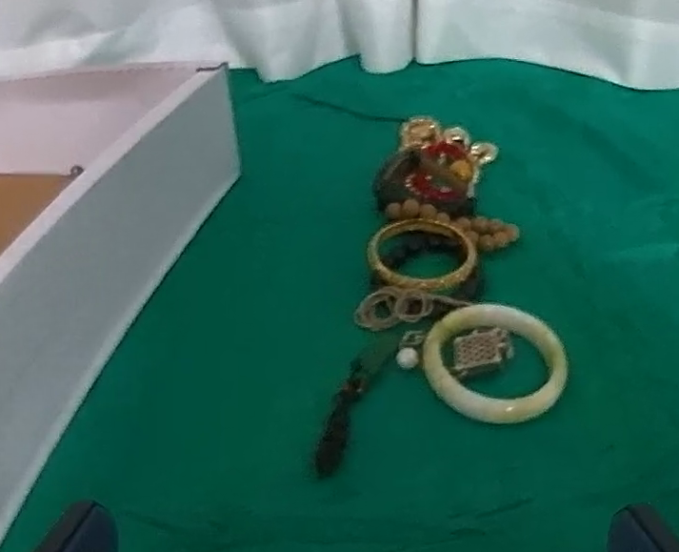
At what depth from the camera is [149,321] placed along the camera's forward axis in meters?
0.338

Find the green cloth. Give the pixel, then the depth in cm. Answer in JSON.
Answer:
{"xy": [649, 317], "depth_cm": 32.6}

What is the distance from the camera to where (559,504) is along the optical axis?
237mm

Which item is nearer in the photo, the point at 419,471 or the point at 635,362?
the point at 419,471

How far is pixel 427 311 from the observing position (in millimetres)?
326

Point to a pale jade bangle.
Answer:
(494, 363)

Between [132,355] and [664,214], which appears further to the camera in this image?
[664,214]

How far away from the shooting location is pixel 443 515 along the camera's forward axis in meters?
0.237

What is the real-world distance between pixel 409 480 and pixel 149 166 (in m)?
0.229

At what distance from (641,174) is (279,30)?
390 mm

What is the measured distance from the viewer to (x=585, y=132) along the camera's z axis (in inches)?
19.82

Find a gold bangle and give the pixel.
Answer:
[423,255]

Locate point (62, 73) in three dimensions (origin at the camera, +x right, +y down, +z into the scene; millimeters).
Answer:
(-226, -170, 420)

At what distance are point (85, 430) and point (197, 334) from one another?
87 mm

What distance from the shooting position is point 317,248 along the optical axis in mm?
387

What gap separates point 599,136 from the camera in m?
0.492

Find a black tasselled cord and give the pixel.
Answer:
(341, 419)

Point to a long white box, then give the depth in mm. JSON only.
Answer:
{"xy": [1, 317], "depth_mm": 224}

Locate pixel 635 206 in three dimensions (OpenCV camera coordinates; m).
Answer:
(0.234, -0.060, 0.419)

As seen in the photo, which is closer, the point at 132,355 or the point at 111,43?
the point at 132,355

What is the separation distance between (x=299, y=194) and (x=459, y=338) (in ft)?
0.613

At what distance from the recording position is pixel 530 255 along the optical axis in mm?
375
